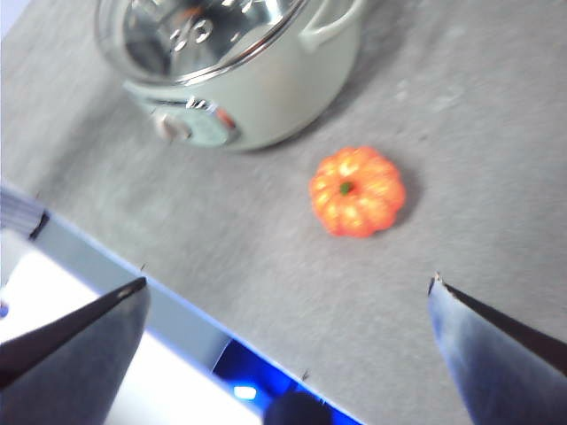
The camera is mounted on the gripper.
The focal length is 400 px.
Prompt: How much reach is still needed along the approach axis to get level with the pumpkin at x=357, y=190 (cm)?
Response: 20.4 centimeters

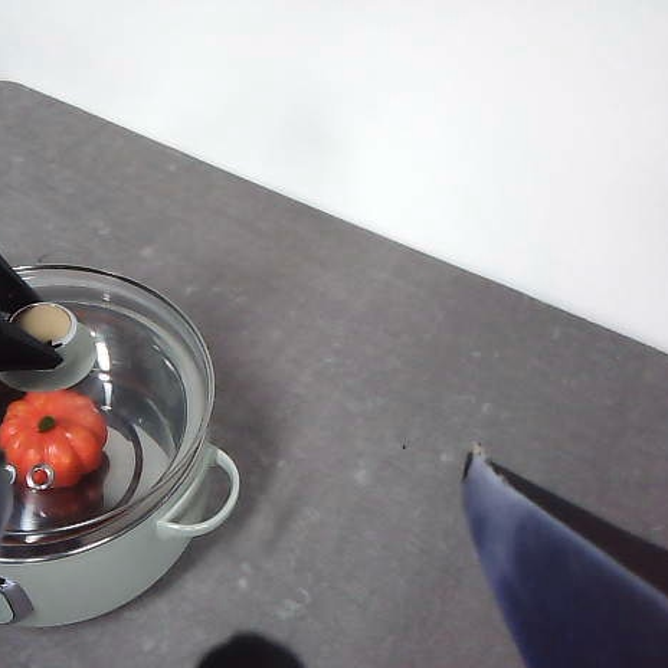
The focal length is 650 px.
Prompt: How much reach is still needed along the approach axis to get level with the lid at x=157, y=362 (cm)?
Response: 37.9 centimeters

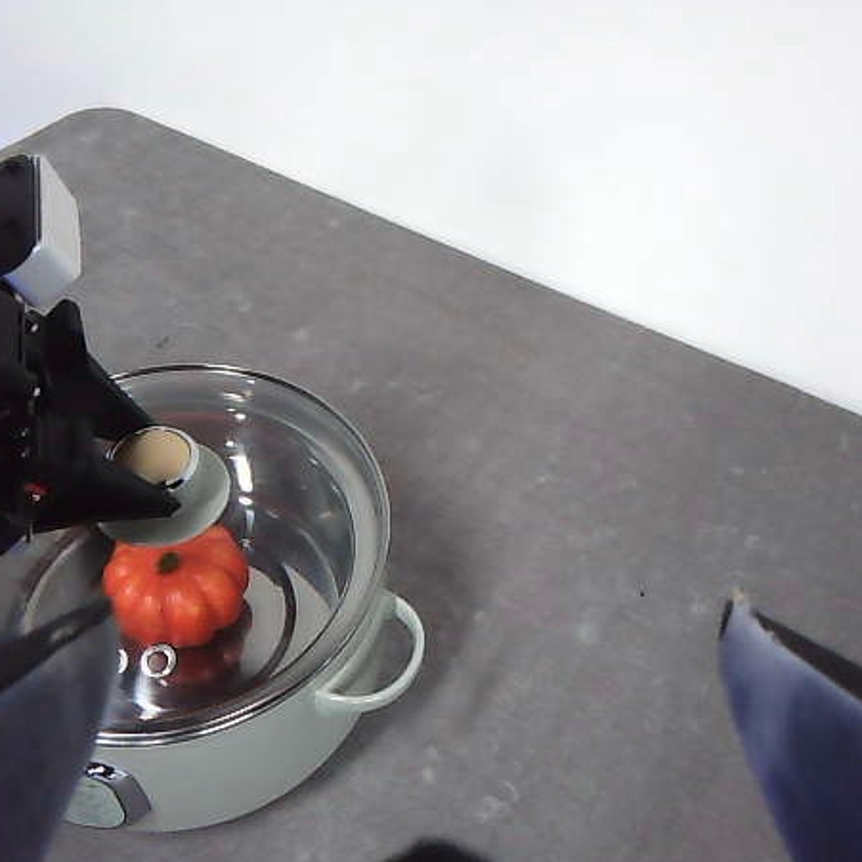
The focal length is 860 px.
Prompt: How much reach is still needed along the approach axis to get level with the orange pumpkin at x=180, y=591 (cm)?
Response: 30.5 centimeters

